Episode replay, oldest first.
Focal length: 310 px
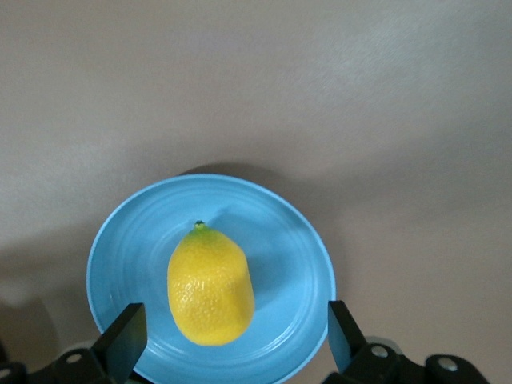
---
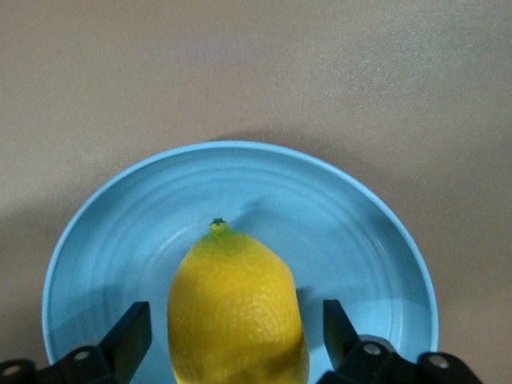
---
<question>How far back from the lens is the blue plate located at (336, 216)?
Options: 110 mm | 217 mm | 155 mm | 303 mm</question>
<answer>155 mm</answer>
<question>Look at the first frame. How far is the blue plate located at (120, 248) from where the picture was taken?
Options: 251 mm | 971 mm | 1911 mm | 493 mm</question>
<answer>251 mm</answer>
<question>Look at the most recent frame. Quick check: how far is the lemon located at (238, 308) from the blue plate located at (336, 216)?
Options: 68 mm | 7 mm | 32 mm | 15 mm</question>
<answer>68 mm</answer>
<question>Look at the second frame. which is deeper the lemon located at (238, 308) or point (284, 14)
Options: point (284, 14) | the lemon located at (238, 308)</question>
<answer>point (284, 14)</answer>
